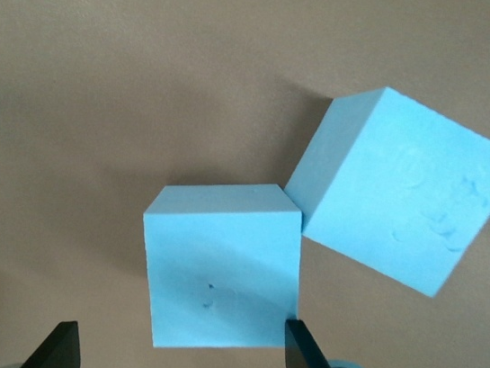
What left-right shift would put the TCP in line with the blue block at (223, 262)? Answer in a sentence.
Seen from the wrist camera, the blue block at (223, 262) is offset from the fingertips by 0.018 m right.
